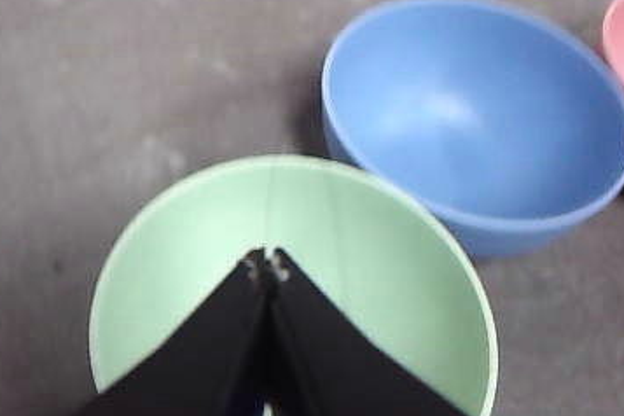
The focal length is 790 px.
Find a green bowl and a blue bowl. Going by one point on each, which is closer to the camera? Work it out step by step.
Green bowl: pixel (371, 249), depth ≈ 34.2 cm
Blue bowl: pixel (460, 97), depth ≈ 44.6 cm
Depths: 34.2 < 44.6
Answer: green bowl
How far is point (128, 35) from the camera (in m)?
0.491
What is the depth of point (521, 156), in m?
0.421
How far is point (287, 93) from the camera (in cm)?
47.0
